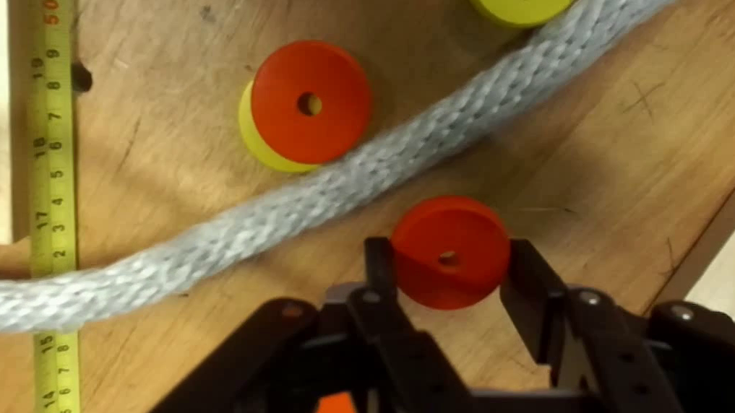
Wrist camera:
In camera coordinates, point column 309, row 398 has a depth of 0.119 meters.
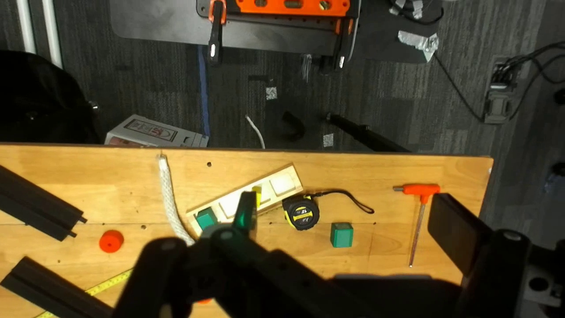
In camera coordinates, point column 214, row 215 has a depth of 0.602 meters.
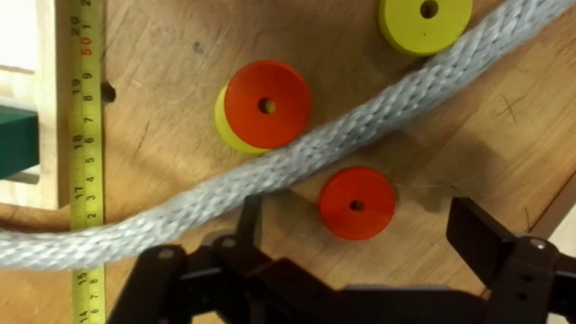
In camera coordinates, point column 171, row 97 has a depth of 0.165 meters.
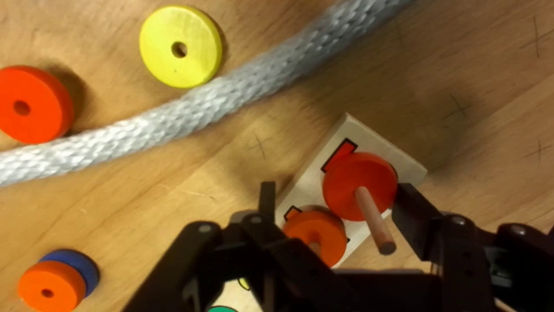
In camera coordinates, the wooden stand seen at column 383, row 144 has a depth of 0.161 meters.
